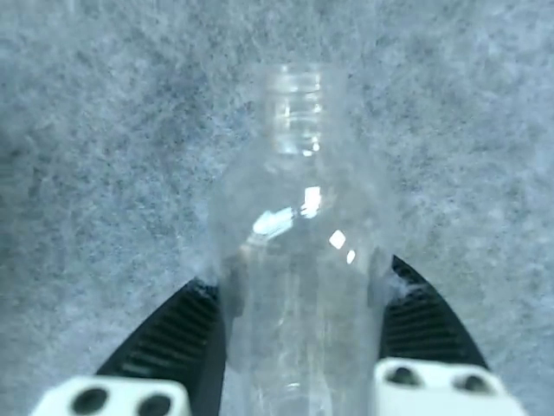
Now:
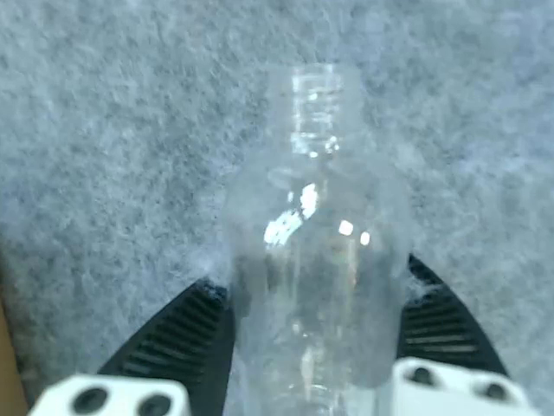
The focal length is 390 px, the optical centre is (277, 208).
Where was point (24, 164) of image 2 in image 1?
[21, 52]
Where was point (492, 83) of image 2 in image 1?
[458, 142]
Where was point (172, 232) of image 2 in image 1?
[151, 168]
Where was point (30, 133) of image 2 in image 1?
[39, 24]
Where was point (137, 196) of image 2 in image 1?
[128, 124]
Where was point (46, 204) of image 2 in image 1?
[29, 99]
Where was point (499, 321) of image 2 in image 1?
hidden
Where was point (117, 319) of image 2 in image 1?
[65, 228]
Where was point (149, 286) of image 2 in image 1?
[109, 208]
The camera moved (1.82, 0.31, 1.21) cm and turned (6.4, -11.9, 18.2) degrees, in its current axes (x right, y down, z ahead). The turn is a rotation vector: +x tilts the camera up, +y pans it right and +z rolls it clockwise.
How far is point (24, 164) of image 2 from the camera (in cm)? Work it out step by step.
Same point in image 1: (21, 52)
Lens distortion: small
With the camera's turn undone = (21, 52) rotated by (-6.4, 11.9, -18.2) degrees = (104, 177)
Disparity in x = 104 - 24 = 80 px
Pixels from centre = 104 - 277 = -173 px
Depth = (focal length × move right - pixels from centre × move ahead) / disparity = (390 × 1.82 - (-173) × 1.21) / 80 = (709.8 - (-209.33)) / 80 = 919.13 / 80 = 11.5 cm
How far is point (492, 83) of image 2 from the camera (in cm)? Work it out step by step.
Same point in image 1: (458, 142)
Lens distortion: small
With the camera's turn undone = (458, 142) rotated by (-6.4, 11.9, -18.2) degrees = (534, 108)
Disparity in x = 534 - 492 = 42 px
Pixels from centre = 534 - 277 = 257 px
Depth = (focal length × move right - pixels from centre × move ahead) / disparity = (390 × 1.82 - 257 × 1.21) / 42 = (709.8 - 310.97) / 42 = 398.83 / 42 = 9.5 cm
